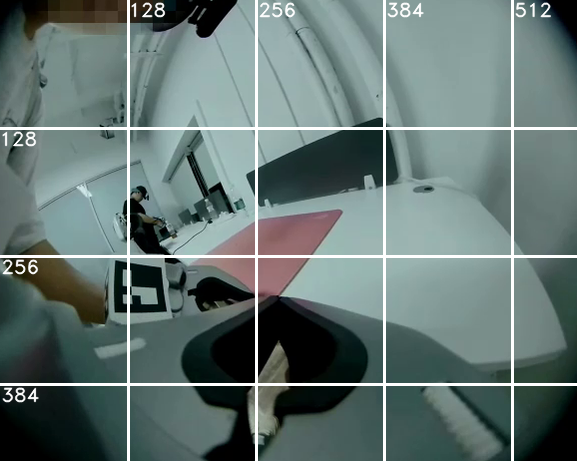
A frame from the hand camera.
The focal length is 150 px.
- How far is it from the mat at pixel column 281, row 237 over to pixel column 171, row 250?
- 36.5 inches
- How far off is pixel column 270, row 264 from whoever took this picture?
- 13.0 inches
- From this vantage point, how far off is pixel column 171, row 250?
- 35.2 inches
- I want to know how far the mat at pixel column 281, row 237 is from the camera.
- 17.6 inches
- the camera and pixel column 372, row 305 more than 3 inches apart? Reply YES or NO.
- YES
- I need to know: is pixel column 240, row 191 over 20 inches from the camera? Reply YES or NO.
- YES
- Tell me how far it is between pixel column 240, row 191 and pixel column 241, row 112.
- 23.3 inches
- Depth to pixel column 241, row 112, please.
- 31.7 inches
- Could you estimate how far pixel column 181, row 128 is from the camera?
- 48.2 inches
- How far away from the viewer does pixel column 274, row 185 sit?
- 32.5 inches
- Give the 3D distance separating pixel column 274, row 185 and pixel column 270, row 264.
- 23.5 inches
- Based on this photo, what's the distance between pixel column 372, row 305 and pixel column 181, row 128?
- 80.6 inches
